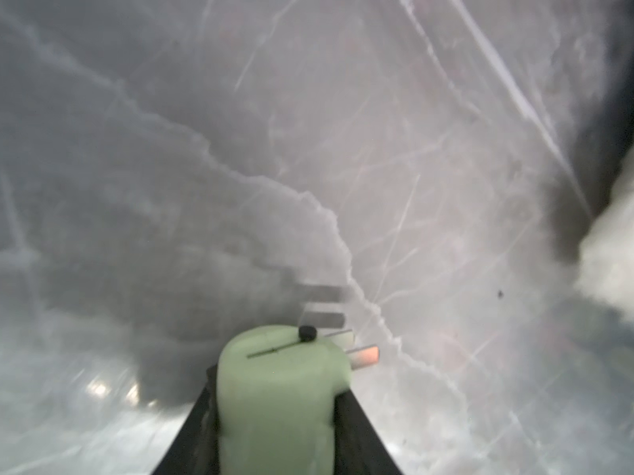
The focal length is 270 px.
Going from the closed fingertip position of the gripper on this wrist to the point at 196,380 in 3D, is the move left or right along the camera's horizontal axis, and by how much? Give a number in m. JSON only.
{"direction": "left", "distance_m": 0.030}

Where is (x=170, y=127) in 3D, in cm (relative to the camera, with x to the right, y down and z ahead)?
(-4.5, -3.2, 7.7)

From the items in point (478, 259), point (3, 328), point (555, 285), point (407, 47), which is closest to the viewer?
point (3, 328)

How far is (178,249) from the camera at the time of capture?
8.2cm

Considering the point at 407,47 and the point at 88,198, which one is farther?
the point at 407,47

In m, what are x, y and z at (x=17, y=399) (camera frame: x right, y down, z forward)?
(-0.092, 0.047, 0.069)

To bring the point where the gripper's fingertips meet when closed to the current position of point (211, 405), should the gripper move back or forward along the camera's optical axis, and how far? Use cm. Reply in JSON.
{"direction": "back", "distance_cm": 2.0}

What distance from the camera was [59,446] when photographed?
0.246ft

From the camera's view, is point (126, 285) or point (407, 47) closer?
point (126, 285)

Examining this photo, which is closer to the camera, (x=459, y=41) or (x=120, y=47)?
(x=120, y=47)

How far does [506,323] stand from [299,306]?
110mm

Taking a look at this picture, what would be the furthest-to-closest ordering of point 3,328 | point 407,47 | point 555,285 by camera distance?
point 555,285
point 407,47
point 3,328

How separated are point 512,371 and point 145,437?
0.173m

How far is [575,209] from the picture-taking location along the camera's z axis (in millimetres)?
151

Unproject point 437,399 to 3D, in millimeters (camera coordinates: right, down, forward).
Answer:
(56, 72, 135)

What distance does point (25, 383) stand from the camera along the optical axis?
0.227 ft

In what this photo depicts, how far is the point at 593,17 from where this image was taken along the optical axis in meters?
0.137

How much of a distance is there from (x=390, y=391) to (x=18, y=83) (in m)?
0.164

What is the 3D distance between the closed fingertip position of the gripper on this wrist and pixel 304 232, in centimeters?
5.3

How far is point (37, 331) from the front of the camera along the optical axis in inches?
2.71

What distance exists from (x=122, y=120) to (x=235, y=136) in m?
0.033

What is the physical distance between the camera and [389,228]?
4.39 inches

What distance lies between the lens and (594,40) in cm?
14.0

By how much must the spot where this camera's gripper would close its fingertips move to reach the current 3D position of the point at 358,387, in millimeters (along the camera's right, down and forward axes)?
(30, 9, 23)

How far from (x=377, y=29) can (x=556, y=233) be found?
0.128m

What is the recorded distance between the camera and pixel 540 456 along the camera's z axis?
0.172m

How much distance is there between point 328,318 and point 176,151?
7.8 centimetres
